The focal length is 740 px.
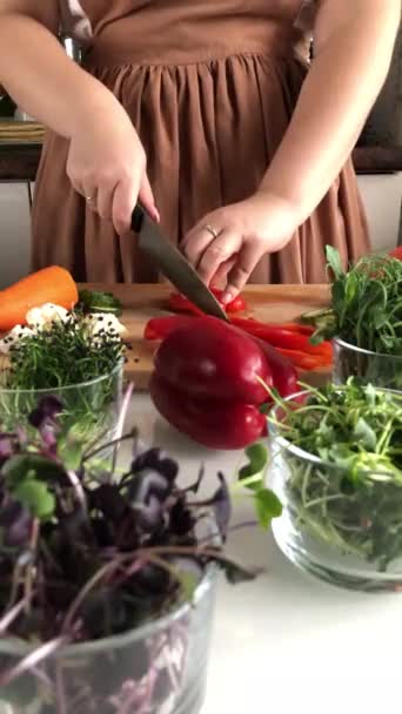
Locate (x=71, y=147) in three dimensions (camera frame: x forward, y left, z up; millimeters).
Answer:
(900, 159, 256)

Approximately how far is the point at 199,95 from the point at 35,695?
2.83 feet

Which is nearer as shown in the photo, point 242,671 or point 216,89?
point 242,671

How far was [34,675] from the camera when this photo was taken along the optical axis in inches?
11.1

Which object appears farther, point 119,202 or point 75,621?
point 119,202

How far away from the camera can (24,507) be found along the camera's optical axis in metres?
0.27

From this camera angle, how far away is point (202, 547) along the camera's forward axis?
0.30 meters

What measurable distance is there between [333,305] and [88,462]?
321 millimetres

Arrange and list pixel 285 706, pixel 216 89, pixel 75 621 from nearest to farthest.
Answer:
pixel 75 621 < pixel 285 706 < pixel 216 89

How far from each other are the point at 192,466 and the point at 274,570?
141mm

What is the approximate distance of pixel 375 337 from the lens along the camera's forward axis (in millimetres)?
587

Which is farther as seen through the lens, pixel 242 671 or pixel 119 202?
pixel 119 202

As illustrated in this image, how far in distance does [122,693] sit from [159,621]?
42 millimetres

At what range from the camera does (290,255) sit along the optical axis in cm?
106

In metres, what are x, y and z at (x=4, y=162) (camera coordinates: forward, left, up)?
(1.64, 0.44, 0.43)

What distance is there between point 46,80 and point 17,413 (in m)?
0.55

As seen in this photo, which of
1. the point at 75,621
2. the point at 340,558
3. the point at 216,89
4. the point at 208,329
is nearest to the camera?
the point at 75,621

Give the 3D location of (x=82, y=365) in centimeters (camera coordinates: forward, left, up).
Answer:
(58, 9, -1)

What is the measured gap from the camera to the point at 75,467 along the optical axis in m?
0.32

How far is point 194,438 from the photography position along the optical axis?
61 cm

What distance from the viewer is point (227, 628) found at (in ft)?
1.36

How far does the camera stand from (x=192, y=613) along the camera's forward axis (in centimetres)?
30

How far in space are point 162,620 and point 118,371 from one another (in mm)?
305
